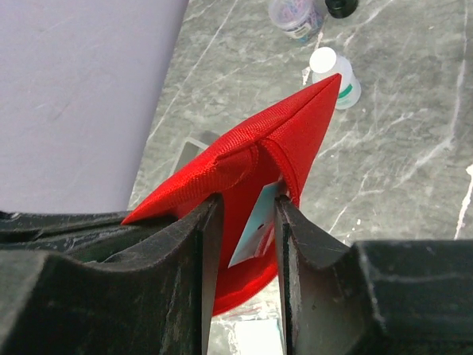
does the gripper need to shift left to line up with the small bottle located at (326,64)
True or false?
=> false
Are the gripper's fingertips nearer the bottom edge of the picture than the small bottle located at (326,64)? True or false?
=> true
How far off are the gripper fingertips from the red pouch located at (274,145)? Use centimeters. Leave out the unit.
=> 2.9
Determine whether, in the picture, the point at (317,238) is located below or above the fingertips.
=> below
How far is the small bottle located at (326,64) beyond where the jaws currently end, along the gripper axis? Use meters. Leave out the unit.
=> 0.203
